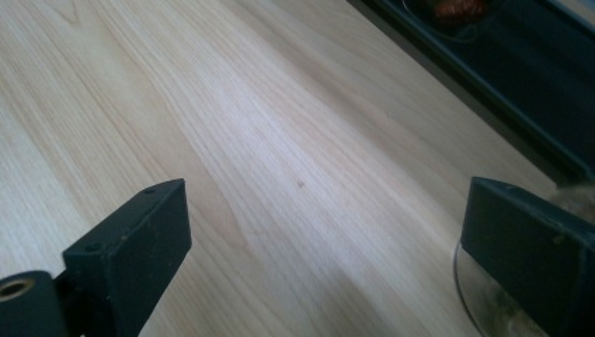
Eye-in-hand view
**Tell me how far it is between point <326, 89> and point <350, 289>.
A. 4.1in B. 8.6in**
A. 4.1in

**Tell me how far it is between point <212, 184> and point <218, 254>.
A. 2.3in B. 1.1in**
B. 1.1in

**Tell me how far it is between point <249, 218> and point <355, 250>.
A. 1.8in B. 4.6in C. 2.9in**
A. 1.8in

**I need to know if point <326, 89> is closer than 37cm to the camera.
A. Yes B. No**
A. Yes

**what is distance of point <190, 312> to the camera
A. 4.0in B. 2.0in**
A. 4.0in

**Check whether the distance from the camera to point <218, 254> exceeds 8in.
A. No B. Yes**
A. No

